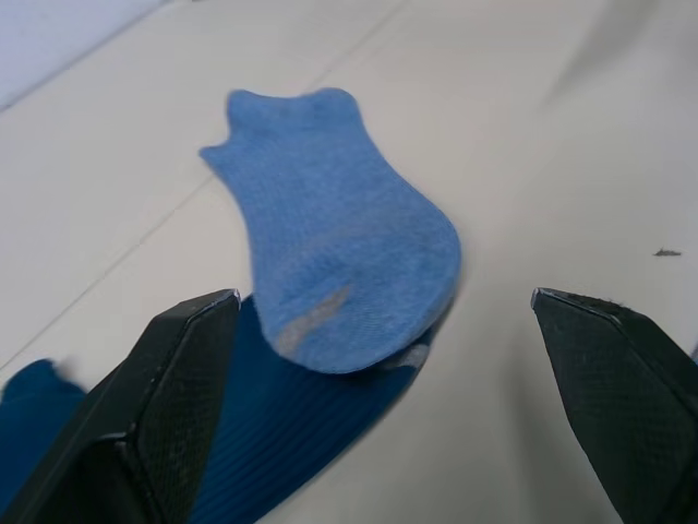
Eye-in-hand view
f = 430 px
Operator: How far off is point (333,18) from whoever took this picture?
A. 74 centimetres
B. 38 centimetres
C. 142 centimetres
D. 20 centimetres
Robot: B
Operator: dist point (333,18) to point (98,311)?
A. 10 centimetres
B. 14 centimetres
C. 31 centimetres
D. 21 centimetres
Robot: C
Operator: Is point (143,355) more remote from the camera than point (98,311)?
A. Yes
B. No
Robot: B
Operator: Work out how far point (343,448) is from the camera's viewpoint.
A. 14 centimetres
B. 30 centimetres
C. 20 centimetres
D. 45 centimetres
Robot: A
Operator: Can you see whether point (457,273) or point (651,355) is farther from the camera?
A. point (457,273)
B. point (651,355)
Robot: A
